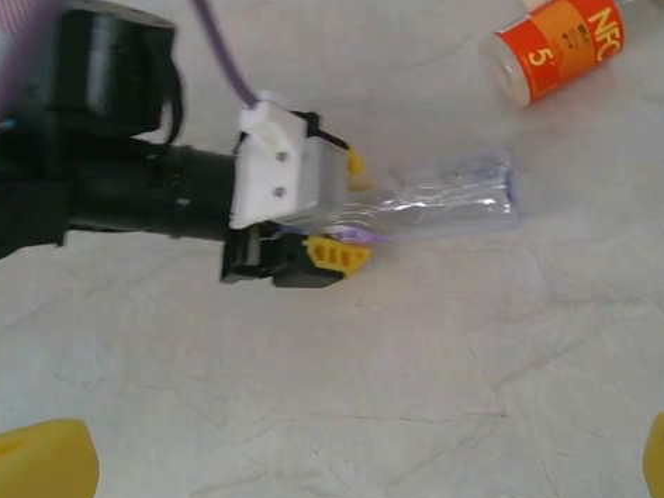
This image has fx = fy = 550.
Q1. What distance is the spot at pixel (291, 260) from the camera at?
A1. Approximately 34.6 centimeters.

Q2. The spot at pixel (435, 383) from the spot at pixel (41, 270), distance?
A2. Approximately 43.1 centimeters.

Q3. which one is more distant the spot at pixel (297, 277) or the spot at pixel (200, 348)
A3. The spot at pixel (200, 348).

